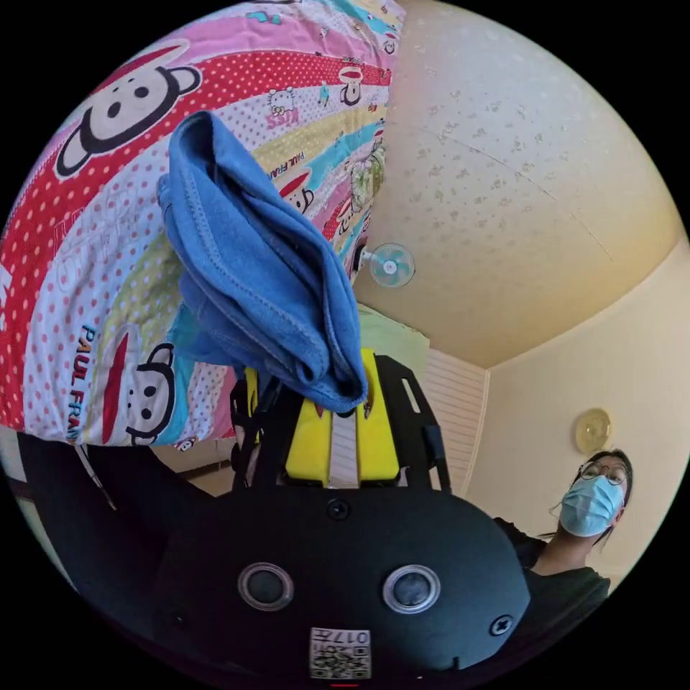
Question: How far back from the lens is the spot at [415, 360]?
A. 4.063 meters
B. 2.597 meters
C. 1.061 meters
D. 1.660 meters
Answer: B

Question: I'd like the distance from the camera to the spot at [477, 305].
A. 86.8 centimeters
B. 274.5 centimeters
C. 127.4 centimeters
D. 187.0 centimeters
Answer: D

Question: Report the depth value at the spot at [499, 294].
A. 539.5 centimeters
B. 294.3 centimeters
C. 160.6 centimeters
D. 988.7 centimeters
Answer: C

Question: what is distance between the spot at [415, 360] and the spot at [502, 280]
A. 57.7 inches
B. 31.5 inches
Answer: A

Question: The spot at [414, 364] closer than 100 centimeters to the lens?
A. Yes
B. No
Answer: B

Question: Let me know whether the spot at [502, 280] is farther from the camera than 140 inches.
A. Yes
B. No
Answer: B

